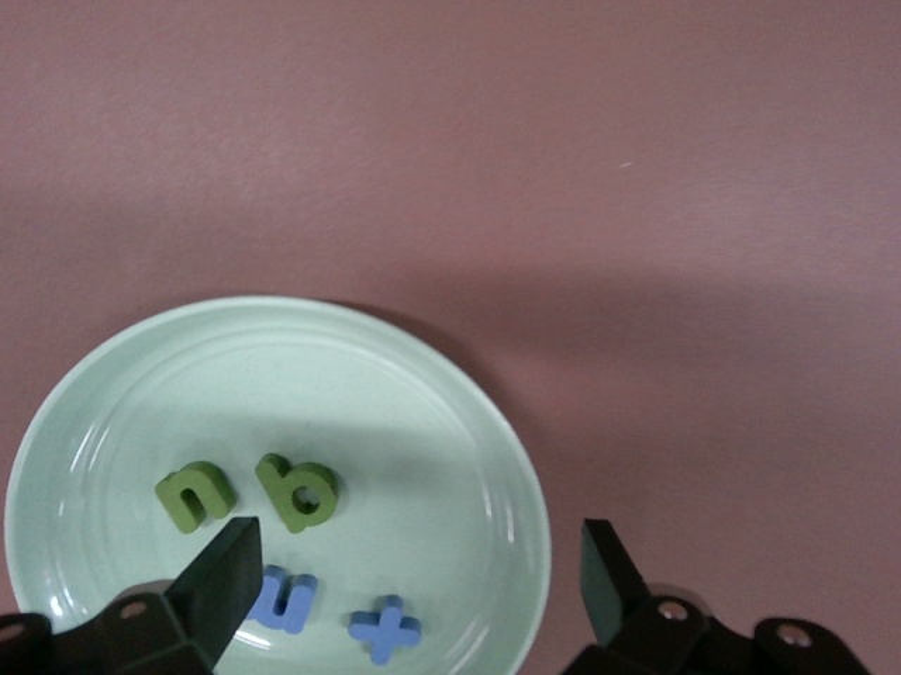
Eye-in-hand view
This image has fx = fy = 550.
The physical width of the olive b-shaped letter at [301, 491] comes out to 2.5 centimeters.
